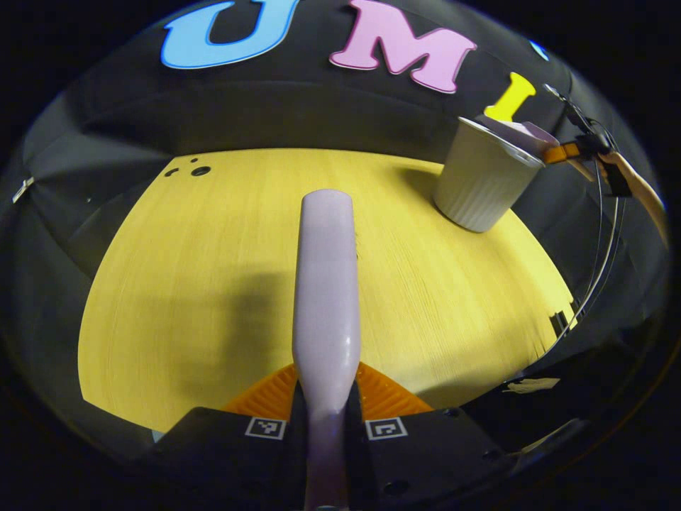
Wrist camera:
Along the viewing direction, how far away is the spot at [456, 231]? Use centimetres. Around 45.4 cm.
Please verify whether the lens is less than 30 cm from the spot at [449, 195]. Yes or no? No.
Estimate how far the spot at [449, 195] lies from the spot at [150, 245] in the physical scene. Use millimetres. Around 599 mm.
